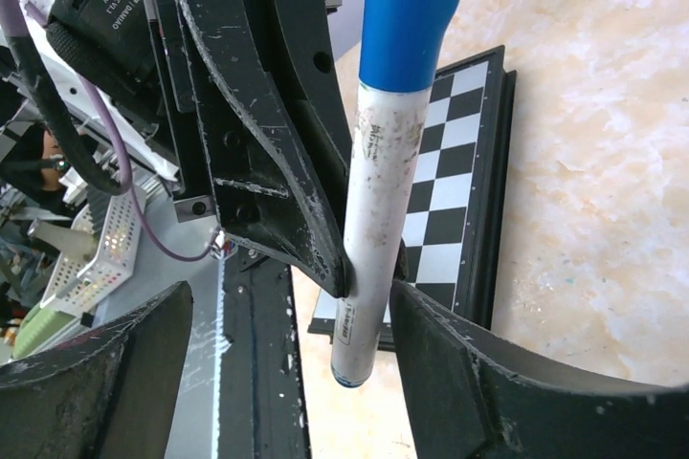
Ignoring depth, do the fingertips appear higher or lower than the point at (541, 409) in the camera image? Higher
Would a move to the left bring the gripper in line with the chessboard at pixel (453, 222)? No
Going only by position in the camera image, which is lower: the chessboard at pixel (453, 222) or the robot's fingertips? The robot's fingertips
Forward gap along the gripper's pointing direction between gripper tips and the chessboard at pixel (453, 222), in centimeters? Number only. 15.4
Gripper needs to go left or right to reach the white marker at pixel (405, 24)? right
